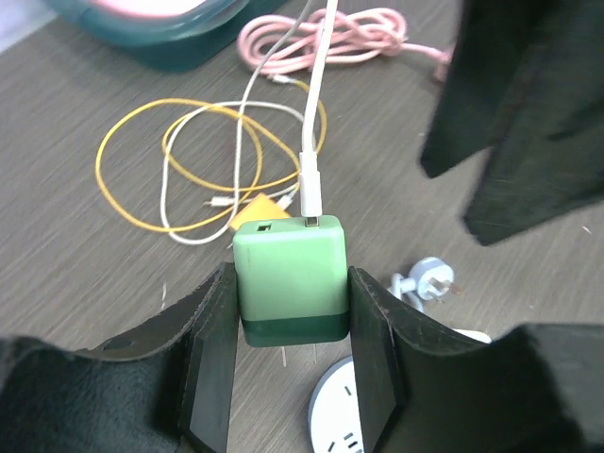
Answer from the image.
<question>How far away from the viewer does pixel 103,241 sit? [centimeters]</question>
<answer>33.5</answer>
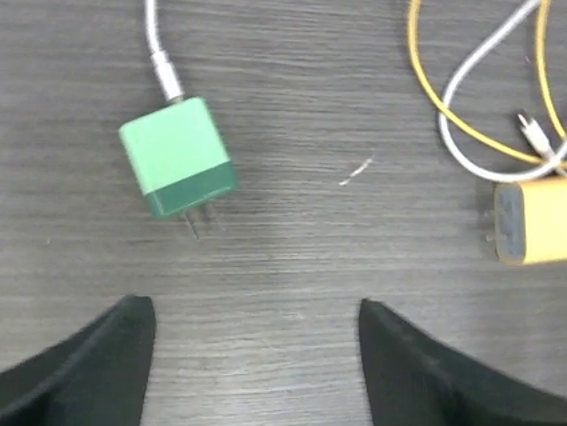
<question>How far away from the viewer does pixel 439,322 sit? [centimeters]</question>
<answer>28.1</answer>
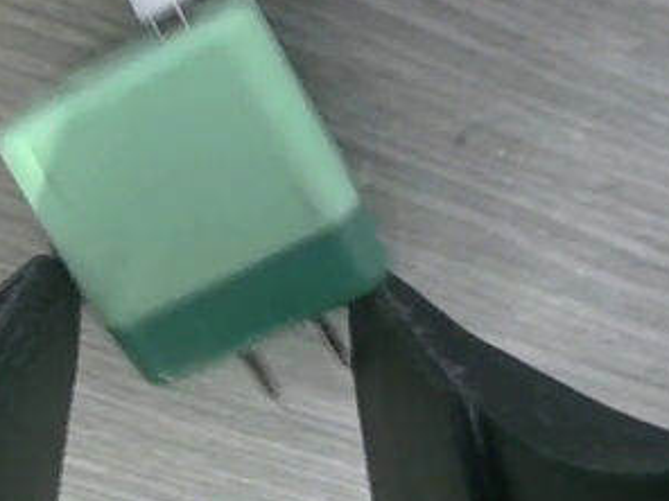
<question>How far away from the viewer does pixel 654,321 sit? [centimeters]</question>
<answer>16.6</answer>
